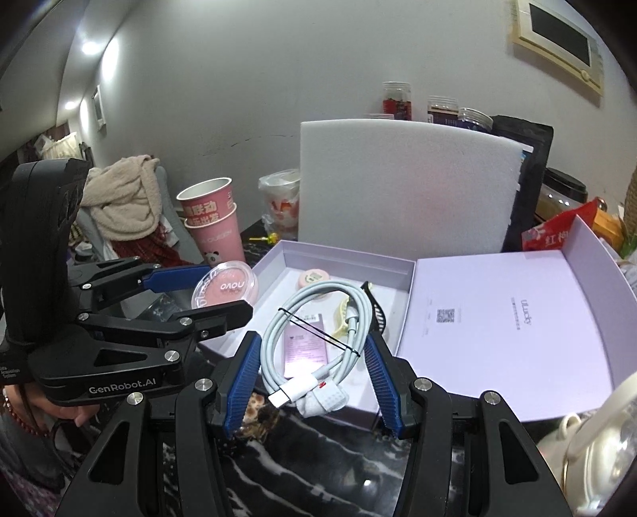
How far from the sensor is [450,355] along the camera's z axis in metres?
0.18

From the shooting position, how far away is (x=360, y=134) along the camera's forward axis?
1.005 ft

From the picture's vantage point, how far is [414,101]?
0.39m

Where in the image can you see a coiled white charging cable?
(319,338)

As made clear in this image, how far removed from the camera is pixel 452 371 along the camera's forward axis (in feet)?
0.56

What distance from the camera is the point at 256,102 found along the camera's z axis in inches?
22.41

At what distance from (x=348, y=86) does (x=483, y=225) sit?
0.42m

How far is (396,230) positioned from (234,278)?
252mm

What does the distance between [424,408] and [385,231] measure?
1.030 feet

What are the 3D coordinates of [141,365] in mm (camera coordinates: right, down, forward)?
(-72, 39, 79)

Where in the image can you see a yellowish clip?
[341, 325]

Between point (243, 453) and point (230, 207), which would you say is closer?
point (243, 453)

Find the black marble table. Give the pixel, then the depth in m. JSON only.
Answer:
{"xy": [319, 469], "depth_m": 0.179}

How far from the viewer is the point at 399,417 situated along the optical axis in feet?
0.21

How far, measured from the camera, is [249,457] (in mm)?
191

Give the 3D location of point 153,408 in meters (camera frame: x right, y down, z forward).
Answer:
(-0.055, 0.047, 0.061)

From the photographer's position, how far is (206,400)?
0.220 ft

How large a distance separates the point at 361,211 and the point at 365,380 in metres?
0.24

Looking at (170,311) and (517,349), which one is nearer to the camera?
(517,349)

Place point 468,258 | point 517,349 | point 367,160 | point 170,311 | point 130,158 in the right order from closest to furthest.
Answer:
1. point 517,349
2. point 468,258
3. point 367,160
4. point 170,311
5. point 130,158
